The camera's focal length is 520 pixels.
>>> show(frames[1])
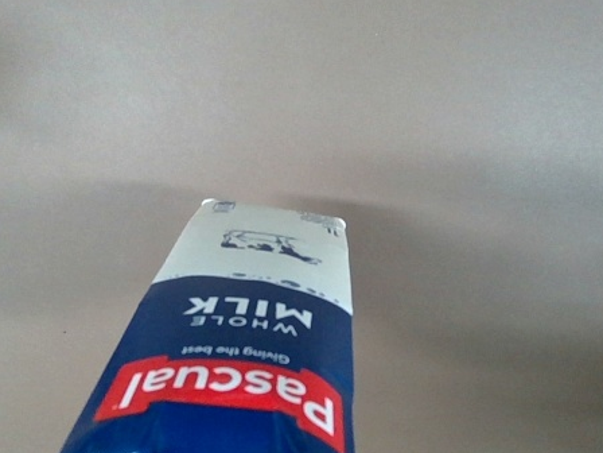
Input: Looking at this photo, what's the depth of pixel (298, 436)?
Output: ~96 millimeters
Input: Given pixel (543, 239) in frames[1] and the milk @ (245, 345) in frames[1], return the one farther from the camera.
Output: Pixel (543, 239) in frames[1]
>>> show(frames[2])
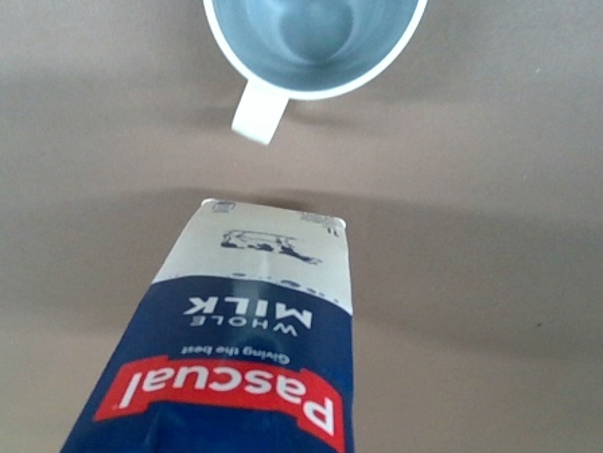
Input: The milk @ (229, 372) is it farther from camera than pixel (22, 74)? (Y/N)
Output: N
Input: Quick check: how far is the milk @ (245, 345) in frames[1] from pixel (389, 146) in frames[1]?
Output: ~319 millimeters
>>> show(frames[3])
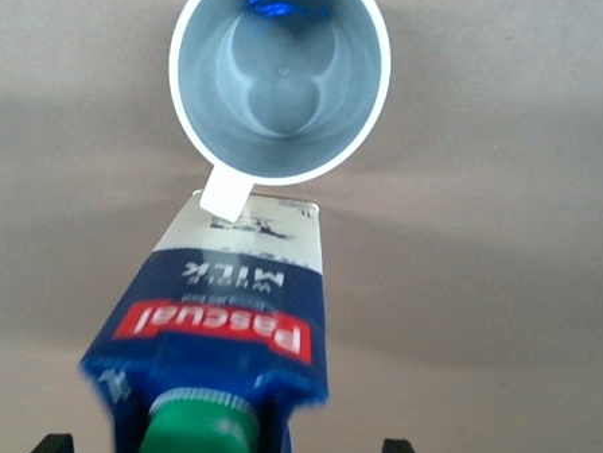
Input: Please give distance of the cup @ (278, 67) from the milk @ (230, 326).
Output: ~175 millimeters
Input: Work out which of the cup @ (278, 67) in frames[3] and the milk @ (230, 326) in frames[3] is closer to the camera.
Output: The milk
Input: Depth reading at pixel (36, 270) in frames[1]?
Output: ~422 millimeters
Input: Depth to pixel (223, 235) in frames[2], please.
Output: ~165 millimeters
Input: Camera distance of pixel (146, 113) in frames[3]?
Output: ~292 millimeters
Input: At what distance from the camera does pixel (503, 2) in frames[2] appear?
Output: ~278 millimeters
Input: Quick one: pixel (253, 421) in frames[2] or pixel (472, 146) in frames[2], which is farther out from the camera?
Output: Pixel (472, 146) in frames[2]
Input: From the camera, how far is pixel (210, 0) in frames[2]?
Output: ~193 millimeters
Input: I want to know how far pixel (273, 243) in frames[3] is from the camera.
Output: ~210 millimeters
